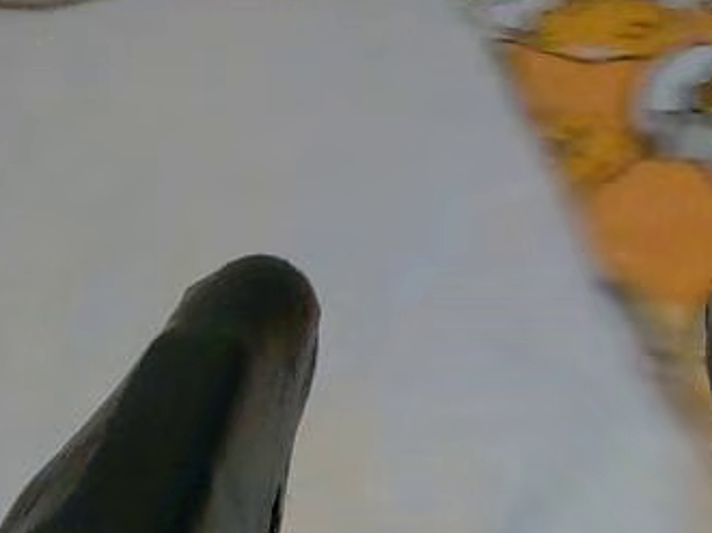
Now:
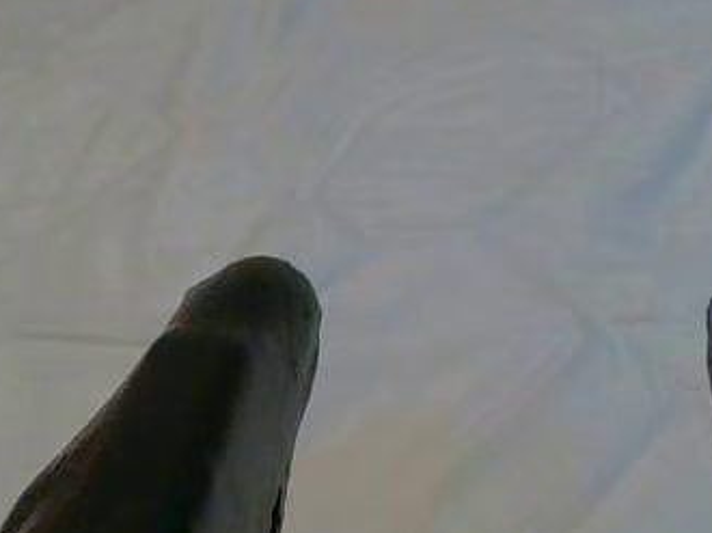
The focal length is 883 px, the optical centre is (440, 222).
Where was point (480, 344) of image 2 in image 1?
out of view
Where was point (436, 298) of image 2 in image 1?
out of view
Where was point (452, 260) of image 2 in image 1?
out of view
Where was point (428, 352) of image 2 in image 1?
out of view
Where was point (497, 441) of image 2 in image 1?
out of view
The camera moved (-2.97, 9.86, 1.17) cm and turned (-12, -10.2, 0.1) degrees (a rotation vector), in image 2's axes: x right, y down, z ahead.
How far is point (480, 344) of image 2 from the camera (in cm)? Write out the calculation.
Match in image 1: out of view, so can't triangulate
Depth: about 25.6 cm
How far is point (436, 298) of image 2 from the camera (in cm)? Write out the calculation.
Match in image 1: out of view, so can't triangulate
Depth: about 27.1 cm
